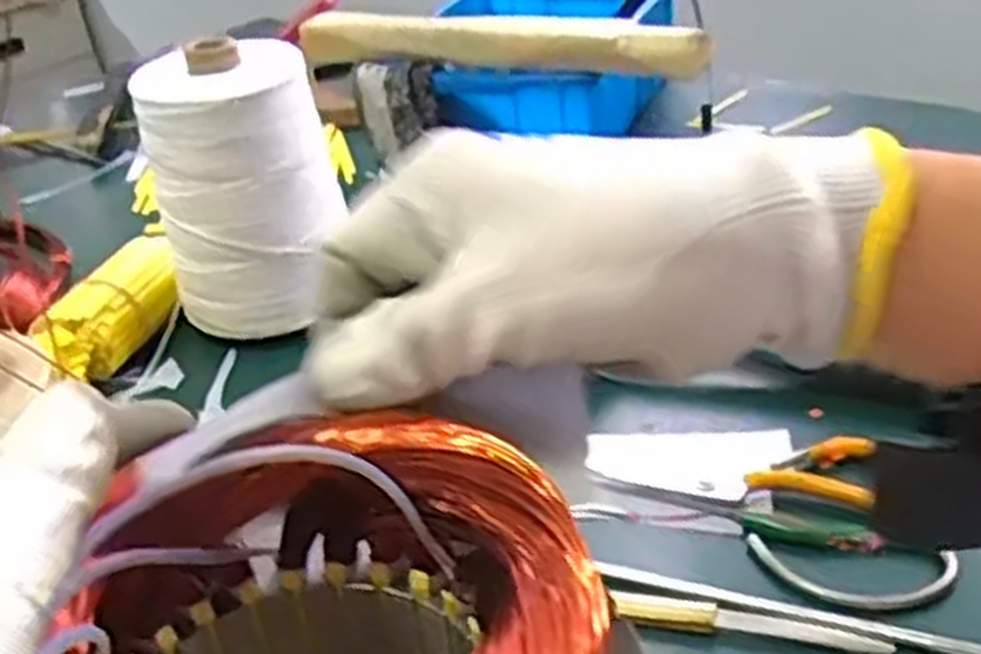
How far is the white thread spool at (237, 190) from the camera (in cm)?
65.2
